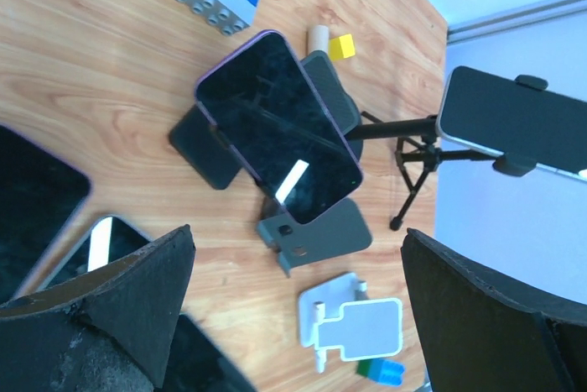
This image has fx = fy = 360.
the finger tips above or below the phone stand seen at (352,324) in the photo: above
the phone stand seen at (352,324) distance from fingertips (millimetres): 271
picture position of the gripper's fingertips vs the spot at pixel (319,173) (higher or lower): lower
